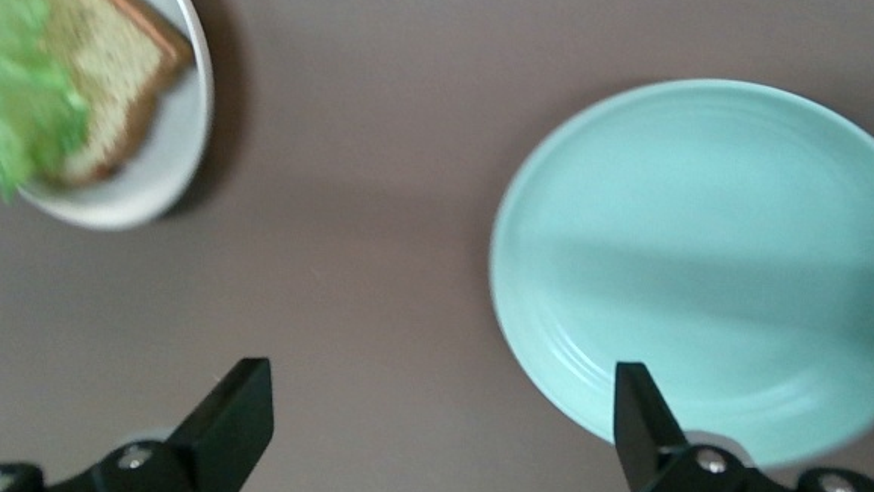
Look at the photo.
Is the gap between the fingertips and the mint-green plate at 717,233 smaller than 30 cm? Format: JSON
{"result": true}
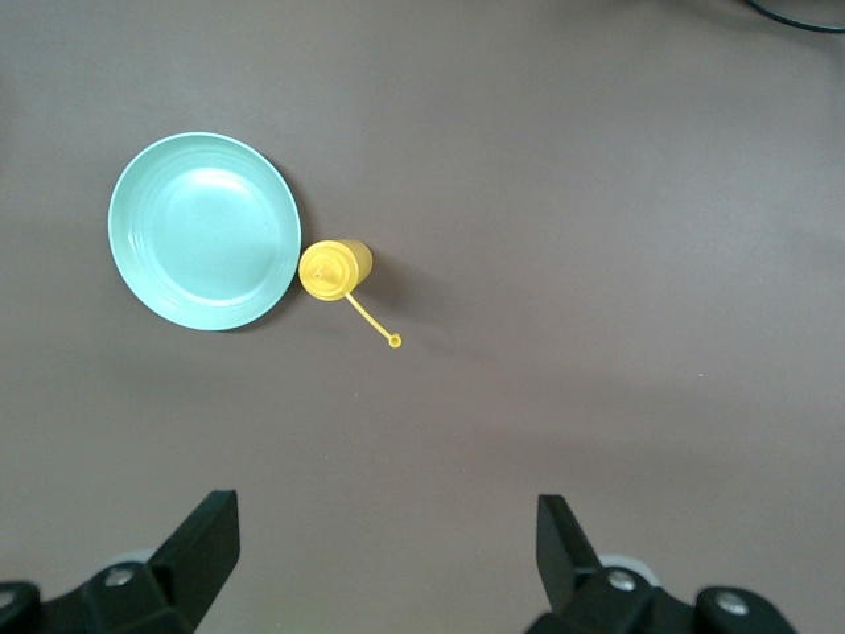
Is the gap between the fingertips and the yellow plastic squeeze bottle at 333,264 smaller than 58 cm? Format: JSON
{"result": true}
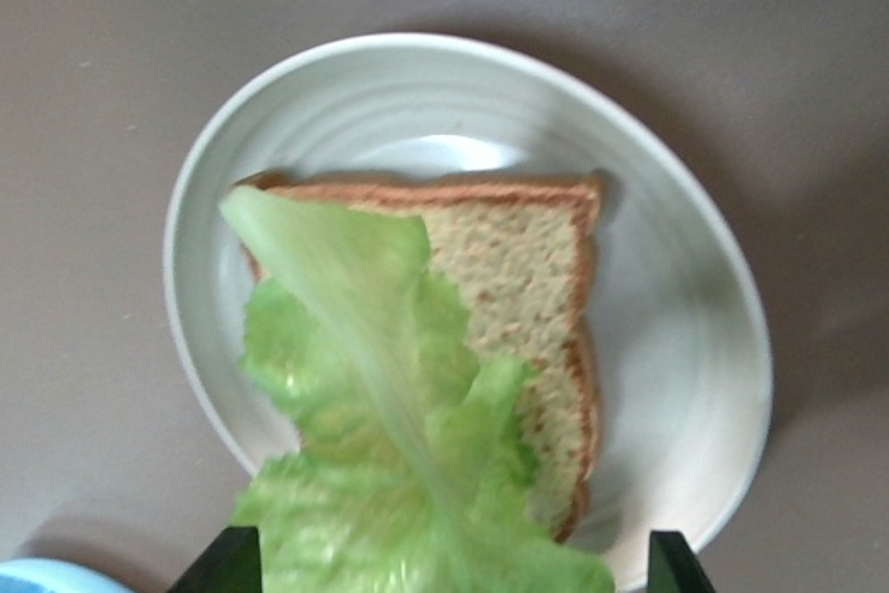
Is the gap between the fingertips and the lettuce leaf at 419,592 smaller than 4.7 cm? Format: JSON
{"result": true}
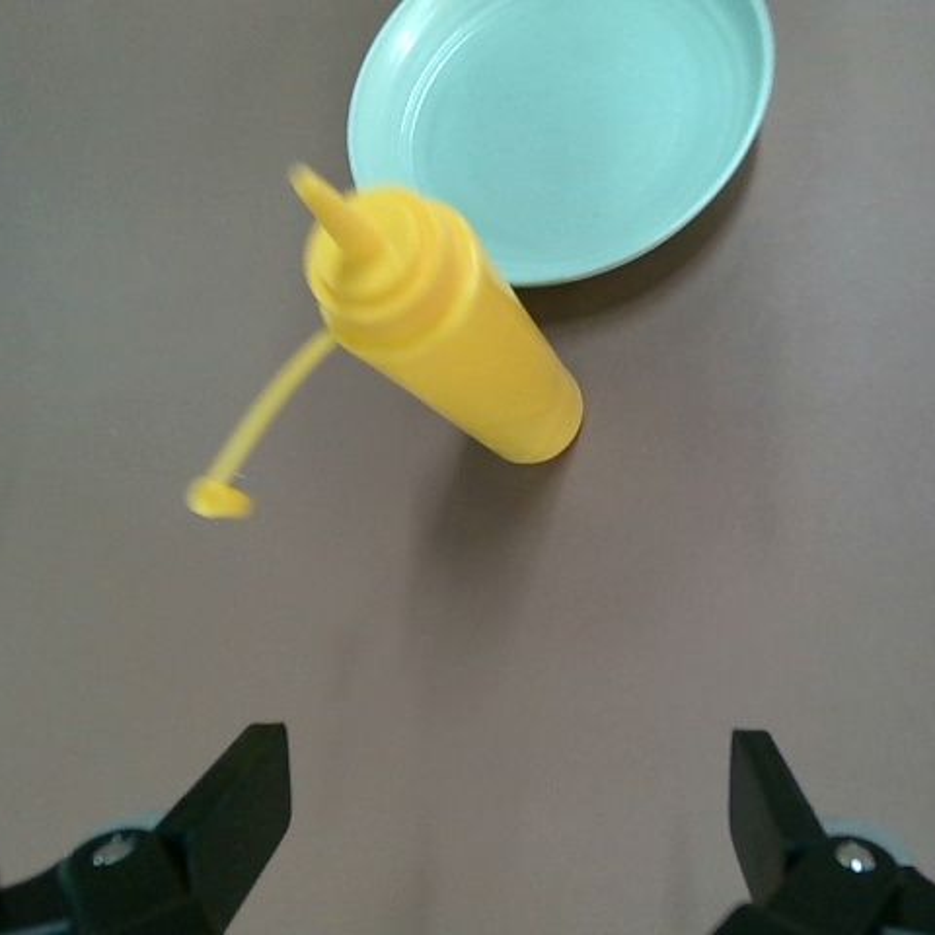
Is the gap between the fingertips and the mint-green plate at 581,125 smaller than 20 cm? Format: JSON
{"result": false}
